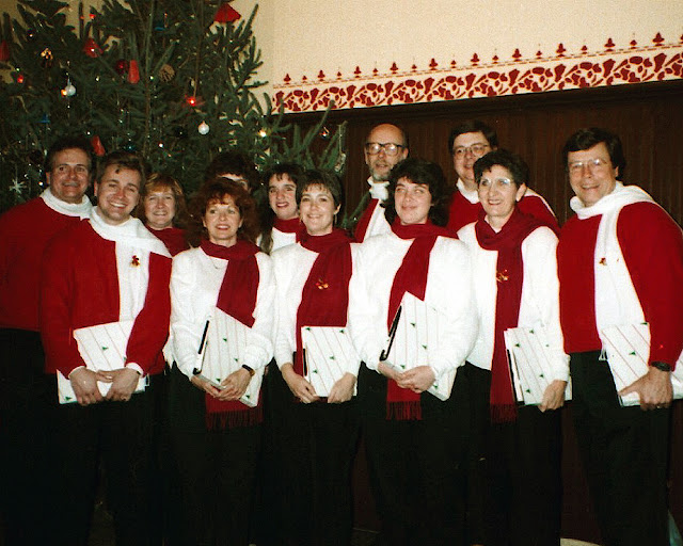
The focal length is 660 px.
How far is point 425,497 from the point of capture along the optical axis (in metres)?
2.49

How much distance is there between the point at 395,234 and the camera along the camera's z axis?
270cm

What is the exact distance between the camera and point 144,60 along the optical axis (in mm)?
3570

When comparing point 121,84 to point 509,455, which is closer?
point 509,455

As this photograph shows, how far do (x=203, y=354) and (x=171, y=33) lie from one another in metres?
2.17

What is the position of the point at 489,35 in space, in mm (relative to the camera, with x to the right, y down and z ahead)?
(941, -1511, 4223)

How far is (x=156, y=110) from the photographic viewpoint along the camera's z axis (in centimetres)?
343

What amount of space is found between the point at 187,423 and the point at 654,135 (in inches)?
117

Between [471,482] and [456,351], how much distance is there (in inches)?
42.5

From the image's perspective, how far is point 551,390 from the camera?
2475mm

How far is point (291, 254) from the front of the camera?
2828 mm

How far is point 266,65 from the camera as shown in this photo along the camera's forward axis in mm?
4867

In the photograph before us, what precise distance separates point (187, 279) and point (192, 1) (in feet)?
6.07

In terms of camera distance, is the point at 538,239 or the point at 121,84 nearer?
the point at 538,239

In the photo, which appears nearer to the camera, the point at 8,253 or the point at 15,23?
the point at 8,253

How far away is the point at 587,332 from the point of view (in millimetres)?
2473

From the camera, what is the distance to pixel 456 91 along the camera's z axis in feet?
14.0

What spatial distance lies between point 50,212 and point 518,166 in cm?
205

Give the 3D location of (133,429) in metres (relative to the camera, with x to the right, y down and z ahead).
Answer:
(-0.81, 0.61, 2.58)

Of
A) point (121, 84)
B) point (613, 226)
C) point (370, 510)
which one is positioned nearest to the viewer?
point (613, 226)

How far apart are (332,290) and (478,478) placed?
1014mm

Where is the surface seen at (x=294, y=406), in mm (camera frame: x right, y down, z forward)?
(-194, 548, 2715)

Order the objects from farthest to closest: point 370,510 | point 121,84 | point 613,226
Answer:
1. point 370,510
2. point 121,84
3. point 613,226
